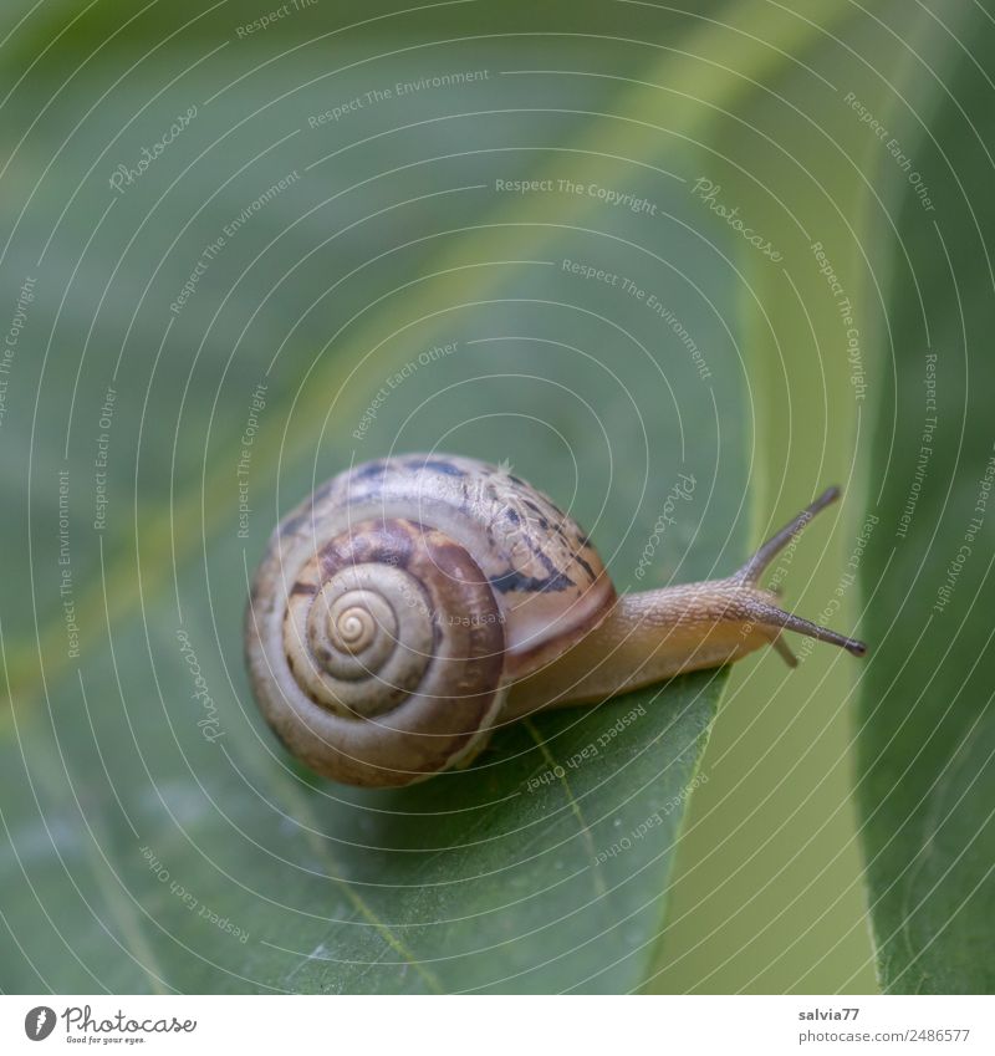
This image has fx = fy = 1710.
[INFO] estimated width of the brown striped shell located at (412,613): 1.5 cm
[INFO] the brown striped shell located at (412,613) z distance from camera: 7.1 cm
